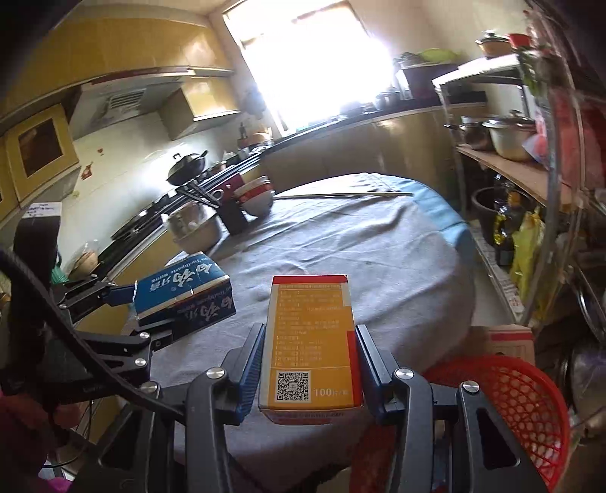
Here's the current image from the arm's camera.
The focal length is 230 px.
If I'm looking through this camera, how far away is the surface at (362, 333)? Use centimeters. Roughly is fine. 11 cm
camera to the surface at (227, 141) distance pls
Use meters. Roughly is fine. 2.06 m
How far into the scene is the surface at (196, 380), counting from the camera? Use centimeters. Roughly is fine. 7 cm
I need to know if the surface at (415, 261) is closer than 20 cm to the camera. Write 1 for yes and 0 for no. 0
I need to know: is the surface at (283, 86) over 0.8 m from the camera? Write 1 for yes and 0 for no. 1
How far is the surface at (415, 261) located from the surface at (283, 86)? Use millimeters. 2236 mm
